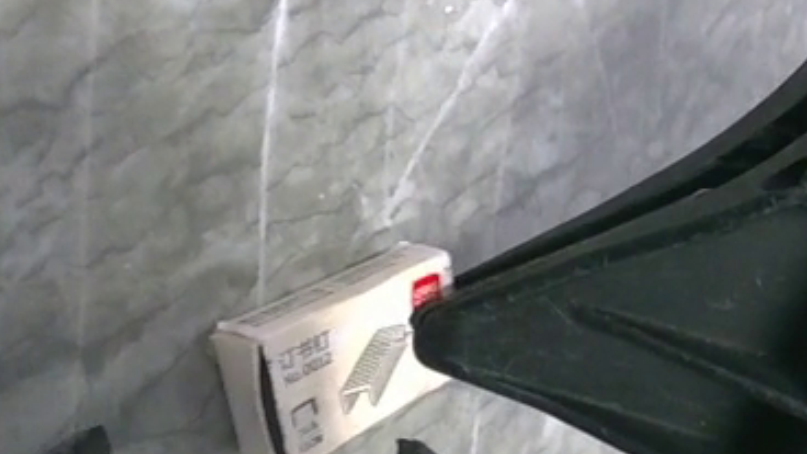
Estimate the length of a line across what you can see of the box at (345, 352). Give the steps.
Actual size ~ 3.3 cm
Endpoints: (316, 284), (376, 423)
Size in the image = sqrt((376 - 316)**2 + (423 - 284)**2) = 151 px
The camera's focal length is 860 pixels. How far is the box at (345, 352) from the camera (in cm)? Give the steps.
Depth = focal length * actual size / size in the image = 860 * 3.3 / 151 = 18.8 cm
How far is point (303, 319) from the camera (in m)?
0.168
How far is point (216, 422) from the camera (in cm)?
17.8
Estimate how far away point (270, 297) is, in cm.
18.1
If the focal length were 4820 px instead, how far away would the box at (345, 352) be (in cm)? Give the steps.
Depth = focal length * actual size / size in the image = 4820 * 3.3 / 151 = 105.3 cm
